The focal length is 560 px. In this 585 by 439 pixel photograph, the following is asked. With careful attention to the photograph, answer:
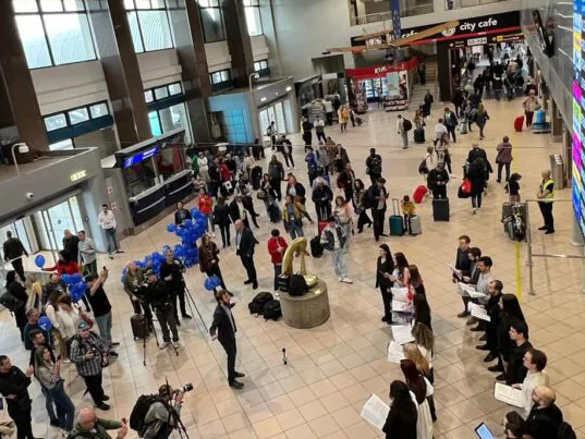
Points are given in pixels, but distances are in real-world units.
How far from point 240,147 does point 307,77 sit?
10.6m

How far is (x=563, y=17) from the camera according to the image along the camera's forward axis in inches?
324

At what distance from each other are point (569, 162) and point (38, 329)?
12.5 m

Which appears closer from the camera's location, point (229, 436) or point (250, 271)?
point (229, 436)

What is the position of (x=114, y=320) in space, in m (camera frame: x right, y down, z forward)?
(-3.72, 2.06, 11.54)

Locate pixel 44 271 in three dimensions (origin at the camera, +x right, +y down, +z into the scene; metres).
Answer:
(-5.65, 1.15, 12.38)

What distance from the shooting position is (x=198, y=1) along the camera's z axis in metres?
25.4

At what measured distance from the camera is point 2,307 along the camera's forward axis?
12968mm

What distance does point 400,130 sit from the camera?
883 inches

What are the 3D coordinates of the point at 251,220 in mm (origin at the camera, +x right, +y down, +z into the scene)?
(-1195, -21, 15254)

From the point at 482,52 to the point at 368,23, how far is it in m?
23.1

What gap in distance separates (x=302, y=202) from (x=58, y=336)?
24.1ft

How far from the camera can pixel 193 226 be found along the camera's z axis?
1272 centimetres

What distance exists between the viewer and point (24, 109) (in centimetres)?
1533

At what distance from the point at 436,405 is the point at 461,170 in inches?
459

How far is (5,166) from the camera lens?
15271mm

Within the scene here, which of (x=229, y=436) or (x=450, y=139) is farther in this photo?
(x=450, y=139)

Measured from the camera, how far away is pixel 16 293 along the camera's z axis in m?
10.6

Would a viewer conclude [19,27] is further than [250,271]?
Yes

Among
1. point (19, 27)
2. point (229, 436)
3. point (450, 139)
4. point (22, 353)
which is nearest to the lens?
point (229, 436)

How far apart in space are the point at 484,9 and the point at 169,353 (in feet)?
75.8

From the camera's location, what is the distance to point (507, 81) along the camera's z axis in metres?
29.7

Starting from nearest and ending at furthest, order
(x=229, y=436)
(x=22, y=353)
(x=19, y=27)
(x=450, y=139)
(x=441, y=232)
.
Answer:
(x=229, y=436) < (x=22, y=353) < (x=441, y=232) < (x=19, y=27) < (x=450, y=139)
